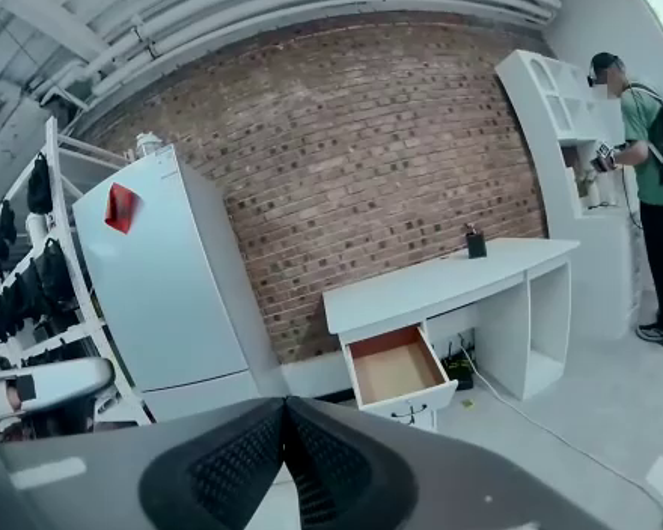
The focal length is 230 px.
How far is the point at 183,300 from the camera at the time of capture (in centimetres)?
65.2

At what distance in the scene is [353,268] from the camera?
1.339 meters

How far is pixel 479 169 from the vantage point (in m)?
1.373

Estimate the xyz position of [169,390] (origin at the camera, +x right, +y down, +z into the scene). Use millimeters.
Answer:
(-615, 493, 661)

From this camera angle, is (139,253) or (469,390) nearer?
(139,253)

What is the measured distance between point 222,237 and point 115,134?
4.347ft

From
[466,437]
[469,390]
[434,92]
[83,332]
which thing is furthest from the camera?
[434,92]

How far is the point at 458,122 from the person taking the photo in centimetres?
133.1

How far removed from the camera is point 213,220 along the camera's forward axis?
2.856 ft

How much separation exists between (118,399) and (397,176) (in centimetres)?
192.5

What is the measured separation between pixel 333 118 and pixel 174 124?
3.329 feet

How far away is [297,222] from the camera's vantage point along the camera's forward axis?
1.281m

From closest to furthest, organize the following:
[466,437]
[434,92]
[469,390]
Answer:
[466,437] < [469,390] < [434,92]

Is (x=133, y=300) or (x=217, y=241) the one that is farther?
(x=217, y=241)

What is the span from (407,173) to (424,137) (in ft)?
0.898

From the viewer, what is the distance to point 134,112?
3.513 feet

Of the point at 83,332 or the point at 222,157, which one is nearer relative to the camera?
the point at 83,332

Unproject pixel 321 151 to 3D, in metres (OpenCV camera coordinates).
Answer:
(-0.040, -0.657, 1.259)

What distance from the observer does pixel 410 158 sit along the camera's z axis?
1319 millimetres

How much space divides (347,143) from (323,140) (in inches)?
5.51

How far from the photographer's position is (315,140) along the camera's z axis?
1.249m

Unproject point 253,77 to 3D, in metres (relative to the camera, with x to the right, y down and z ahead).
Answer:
(-0.430, -1.199, 1.164)

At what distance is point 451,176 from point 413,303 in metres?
0.981
